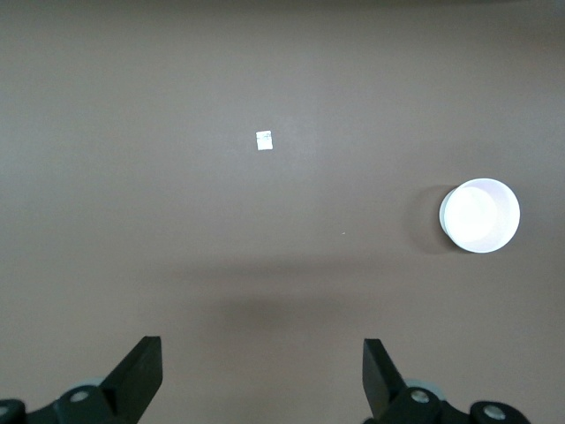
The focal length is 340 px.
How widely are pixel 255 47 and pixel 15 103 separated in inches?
16.19

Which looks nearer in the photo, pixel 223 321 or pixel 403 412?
pixel 403 412

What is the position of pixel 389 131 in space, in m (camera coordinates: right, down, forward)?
(0.176, -0.143, 0.576)

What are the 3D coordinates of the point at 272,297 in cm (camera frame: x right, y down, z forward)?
(-2.2, 14.1, 59.3)

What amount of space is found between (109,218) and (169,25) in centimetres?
33.8

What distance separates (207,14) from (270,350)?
0.578m

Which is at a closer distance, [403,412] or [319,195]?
[403,412]

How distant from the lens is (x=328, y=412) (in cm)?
60.8

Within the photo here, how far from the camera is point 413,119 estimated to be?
22.64 inches

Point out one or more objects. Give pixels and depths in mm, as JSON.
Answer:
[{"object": "small pale tag", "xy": [264, 140], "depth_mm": 575}]

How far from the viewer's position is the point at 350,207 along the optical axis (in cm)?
58.4

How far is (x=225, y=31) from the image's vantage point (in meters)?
0.561

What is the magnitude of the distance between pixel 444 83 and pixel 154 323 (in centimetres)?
64.4

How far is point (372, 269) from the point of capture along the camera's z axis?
23.31 inches

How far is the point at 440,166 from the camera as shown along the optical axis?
22.88 inches

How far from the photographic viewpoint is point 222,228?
58.4 centimetres

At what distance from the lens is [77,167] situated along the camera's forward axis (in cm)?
57.4
